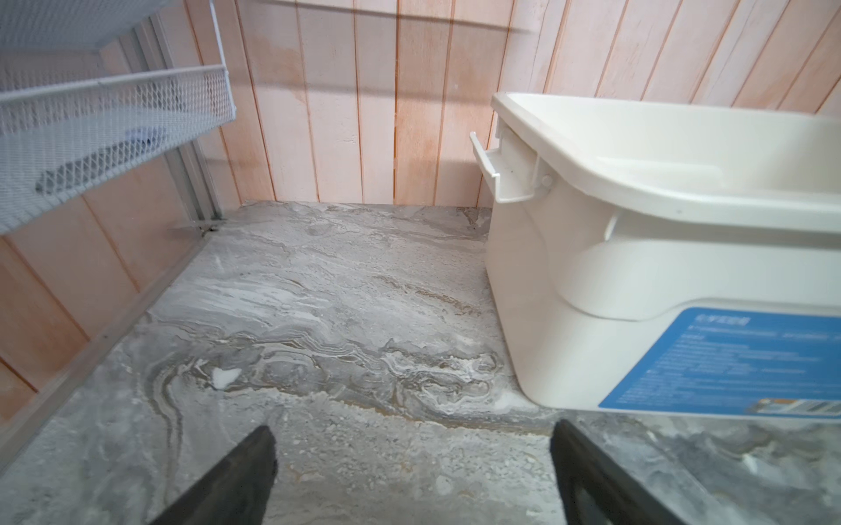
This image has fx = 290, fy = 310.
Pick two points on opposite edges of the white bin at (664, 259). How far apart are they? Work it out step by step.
Real size ≈ 26.7 cm
Edge pixels: (651, 411), (663, 103)
Apparent size = √((663 − 651)² + (411 − 103)²) = 308 px
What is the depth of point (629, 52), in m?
0.391
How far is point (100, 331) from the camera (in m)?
0.312
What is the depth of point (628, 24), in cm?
37.5
